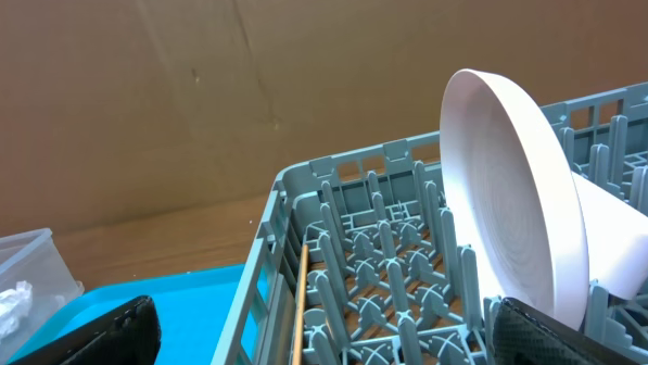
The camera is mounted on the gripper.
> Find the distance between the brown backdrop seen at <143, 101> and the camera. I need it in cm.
It's roughly 60.0 cm from the lens.
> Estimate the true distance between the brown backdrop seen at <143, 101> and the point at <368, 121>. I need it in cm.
Looks like 38.3 cm.
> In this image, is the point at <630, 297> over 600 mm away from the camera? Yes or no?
no
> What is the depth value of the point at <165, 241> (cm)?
58.1 cm.
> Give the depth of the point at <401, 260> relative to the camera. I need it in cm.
Its depth is about 36.3 cm.
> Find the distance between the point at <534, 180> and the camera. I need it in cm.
Estimated at 15.0 cm.
